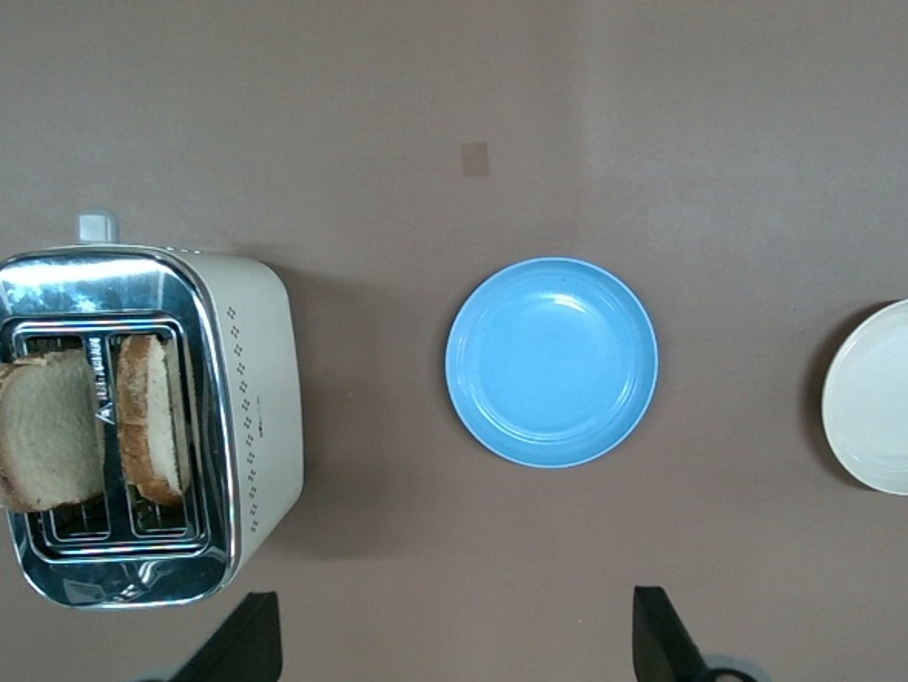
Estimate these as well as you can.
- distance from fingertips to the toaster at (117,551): 0.36 m.
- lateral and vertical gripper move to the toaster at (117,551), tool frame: 0.25 m to the left; 0.08 m down.
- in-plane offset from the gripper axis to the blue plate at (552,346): 0.06 m to the right; 0.06 m up.
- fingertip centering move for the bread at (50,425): 0.28 m to the left; 0.01 m up.
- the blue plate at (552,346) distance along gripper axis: 0.41 m.
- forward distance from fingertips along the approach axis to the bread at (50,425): 0.22 m.
